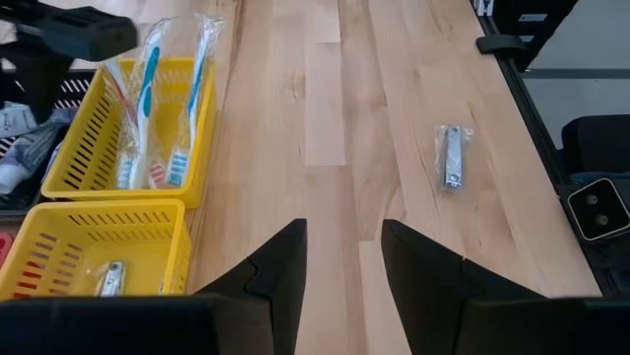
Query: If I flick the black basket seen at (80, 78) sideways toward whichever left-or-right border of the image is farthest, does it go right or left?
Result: right
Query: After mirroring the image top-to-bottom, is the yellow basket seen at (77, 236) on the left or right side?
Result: left
